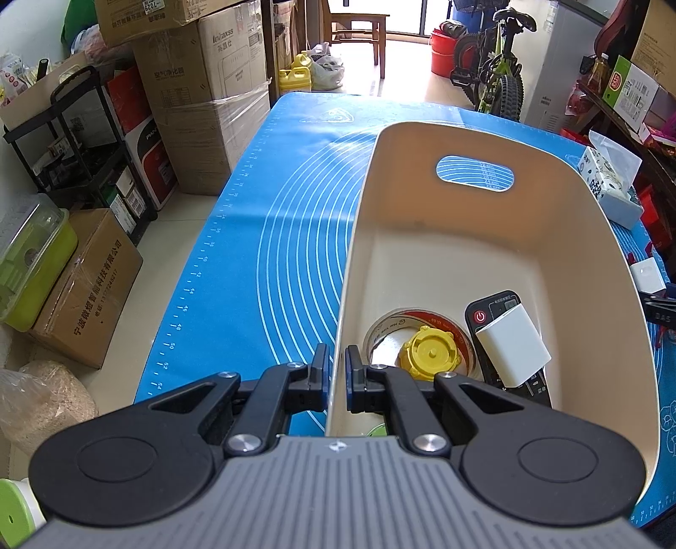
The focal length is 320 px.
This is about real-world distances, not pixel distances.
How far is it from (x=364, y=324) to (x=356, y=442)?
0.198 meters

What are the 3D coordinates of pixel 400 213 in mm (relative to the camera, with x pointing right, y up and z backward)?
(61, 64, -310)

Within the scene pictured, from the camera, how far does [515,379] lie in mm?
172

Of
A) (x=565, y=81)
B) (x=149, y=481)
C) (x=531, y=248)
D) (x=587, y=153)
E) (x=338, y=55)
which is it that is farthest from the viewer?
(x=338, y=55)

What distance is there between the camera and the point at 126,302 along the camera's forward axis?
30.38 inches

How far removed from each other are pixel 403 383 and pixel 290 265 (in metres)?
0.226

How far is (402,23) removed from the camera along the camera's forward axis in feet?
7.330

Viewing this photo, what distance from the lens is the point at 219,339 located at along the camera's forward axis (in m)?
0.255

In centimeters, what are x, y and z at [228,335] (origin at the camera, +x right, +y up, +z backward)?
(-9.6, -5.0, -25.8)

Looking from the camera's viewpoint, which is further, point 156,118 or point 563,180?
point 156,118

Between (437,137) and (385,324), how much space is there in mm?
167

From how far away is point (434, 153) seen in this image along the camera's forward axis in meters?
0.260

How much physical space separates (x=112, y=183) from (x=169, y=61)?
395 millimetres

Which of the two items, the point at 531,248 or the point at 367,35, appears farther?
the point at 367,35

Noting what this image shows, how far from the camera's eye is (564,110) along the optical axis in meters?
1.038

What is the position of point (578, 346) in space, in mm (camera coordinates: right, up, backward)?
(201, -59, -205)

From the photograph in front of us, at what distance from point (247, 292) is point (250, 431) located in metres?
0.232

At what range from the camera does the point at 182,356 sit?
0.802 ft

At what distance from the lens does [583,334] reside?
202 millimetres

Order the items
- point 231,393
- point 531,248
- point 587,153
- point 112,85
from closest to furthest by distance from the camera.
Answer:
point 231,393
point 531,248
point 587,153
point 112,85

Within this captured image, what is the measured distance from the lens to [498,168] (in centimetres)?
39.8

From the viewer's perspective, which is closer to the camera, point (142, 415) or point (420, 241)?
point (142, 415)

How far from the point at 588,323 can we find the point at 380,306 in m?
0.185
